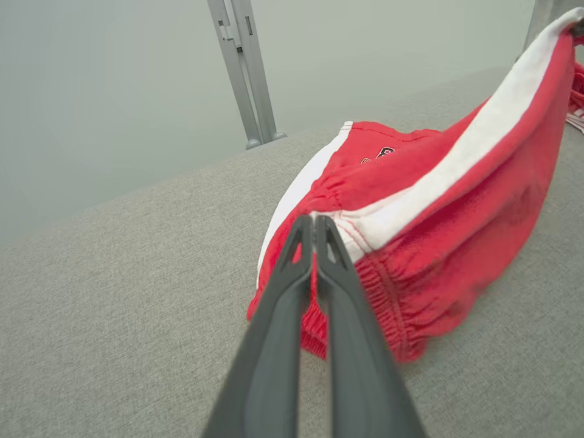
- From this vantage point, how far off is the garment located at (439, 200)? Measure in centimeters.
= 12.6
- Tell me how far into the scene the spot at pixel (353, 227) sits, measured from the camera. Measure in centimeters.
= 11.2
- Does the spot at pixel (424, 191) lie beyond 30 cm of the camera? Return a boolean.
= False
